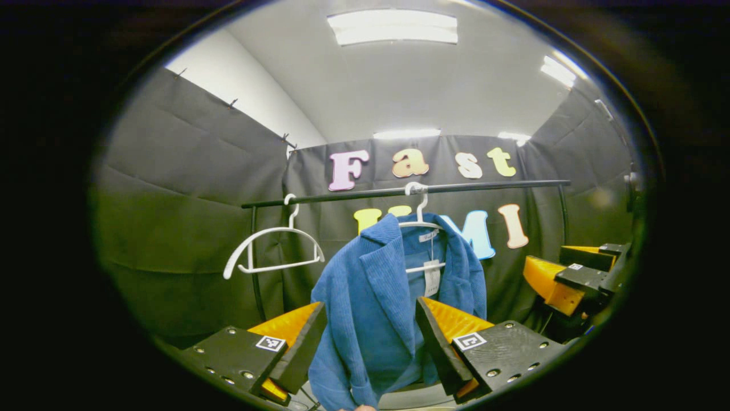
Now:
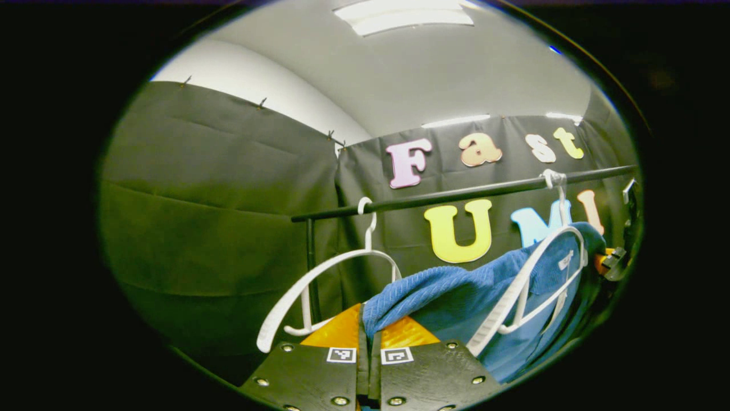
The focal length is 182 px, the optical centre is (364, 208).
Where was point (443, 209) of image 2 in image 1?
[370, 211]
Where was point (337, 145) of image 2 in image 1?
[290, 147]
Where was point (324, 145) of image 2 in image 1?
[278, 146]
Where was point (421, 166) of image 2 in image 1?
[356, 174]
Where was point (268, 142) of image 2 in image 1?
[231, 141]
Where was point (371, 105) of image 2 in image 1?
[330, 111]
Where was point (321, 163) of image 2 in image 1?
[272, 163]
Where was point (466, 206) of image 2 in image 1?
[389, 210]
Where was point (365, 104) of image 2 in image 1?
[324, 109]
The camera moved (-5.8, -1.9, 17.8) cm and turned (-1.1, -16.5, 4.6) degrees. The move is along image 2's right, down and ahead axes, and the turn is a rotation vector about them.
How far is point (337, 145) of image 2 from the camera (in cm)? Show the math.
Same point in image 1: (290, 147)
Lens distortion: too large to triangulate
Depth ≈ 139.6 cm
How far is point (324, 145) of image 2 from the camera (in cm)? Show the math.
Same point in image 1: (278, 146)
Lens distortion: too large to triangulate
Depth ≈ 123.1 cm
